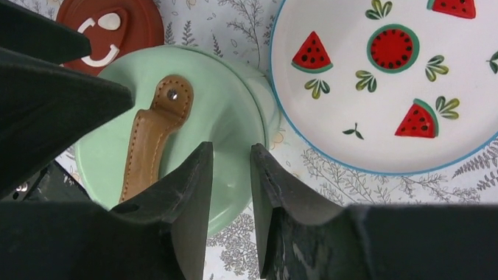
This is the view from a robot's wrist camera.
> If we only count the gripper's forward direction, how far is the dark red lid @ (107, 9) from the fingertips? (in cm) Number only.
19.2
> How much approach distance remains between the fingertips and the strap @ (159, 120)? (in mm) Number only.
7
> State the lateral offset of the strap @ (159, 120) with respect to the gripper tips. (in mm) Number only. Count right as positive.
-33
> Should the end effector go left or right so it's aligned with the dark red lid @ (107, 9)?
left
